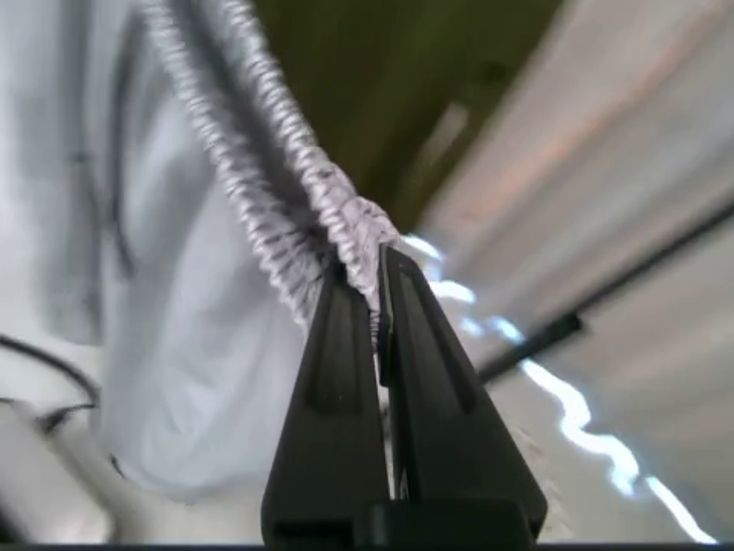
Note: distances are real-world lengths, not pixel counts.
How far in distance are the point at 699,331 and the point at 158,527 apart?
119.5 cm

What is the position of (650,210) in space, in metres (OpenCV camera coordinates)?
(0.613, -0.141, 1.124)

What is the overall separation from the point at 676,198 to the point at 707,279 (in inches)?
7.67

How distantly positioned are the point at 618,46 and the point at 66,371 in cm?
128.1

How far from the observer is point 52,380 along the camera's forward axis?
3.087ft

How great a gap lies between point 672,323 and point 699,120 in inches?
18.63

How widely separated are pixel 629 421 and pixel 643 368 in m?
0.188

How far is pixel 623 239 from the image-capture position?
3.886 ft

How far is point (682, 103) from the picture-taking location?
3.276 ft

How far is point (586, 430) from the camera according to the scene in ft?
4.627

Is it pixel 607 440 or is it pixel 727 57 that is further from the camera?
pixel 607 440

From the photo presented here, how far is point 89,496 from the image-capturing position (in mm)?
736

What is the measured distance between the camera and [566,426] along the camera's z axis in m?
1.391

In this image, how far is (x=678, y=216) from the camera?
1.091m

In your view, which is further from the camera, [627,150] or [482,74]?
[627,150]

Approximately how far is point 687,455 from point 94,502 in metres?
1.374

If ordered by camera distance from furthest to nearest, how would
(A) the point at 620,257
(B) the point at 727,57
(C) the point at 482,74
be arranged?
(A) the point at 620,257 > (B) the point at 727,57 > (C) the point at 482,74

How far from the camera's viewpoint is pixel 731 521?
1.311 metres

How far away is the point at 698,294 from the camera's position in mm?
1146

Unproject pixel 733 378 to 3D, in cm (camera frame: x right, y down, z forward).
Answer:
(82.4, 23.3, 117.9)

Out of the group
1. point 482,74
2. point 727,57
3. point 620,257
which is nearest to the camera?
point 482,74

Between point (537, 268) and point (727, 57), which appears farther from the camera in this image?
point (537, 268)

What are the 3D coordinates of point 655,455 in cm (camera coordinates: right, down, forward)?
(76.4, 47.9, 137.5)
